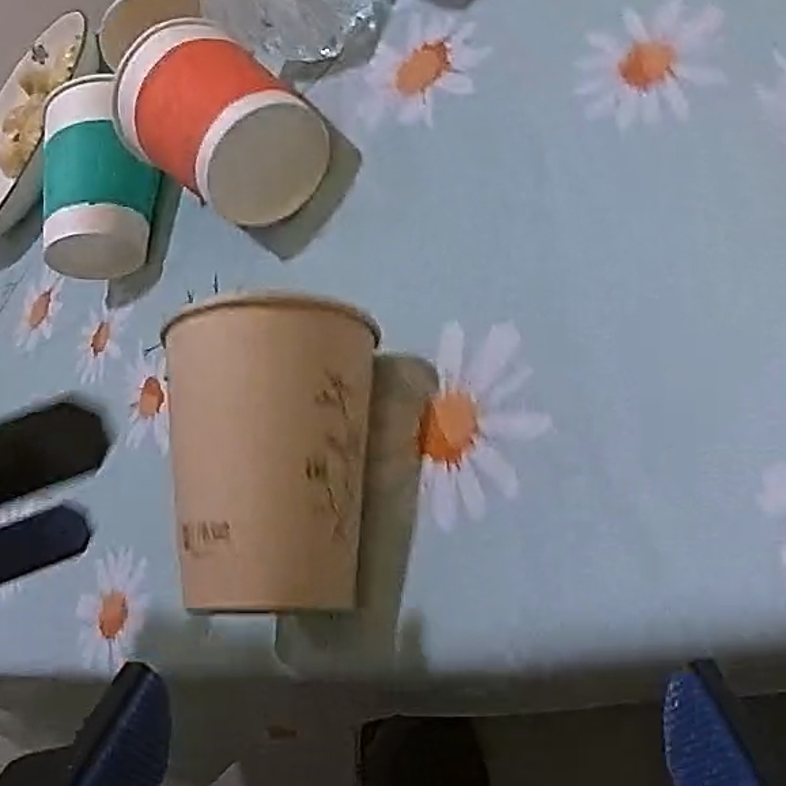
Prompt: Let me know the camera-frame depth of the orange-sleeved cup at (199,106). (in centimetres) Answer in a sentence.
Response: The range from the camera to the orange-sleeved cup at (199,106) is 29.7 cm.

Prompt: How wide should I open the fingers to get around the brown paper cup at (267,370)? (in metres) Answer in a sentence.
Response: The brown paper cup at (267,370) has a width of 0.057 m.

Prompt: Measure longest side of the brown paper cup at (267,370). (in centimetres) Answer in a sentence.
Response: Along its longest axis, the brown paper cup at (267,370) measures 8.8 cm.

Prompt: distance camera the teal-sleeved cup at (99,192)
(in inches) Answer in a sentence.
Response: Measured from the camera, the teal-sleeved cup at (99,192) is 14.7 in away.

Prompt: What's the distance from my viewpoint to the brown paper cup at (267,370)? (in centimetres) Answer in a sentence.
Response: From the viewpoint of this photo, the brown paper cup at (267,370) is 23.0 cm away.

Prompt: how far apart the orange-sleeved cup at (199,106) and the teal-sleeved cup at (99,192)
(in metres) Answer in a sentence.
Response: Between the orange-sleeved cup at (199,106) and the teal-sleeved cup at (99,192), the distance is 0.103 m.

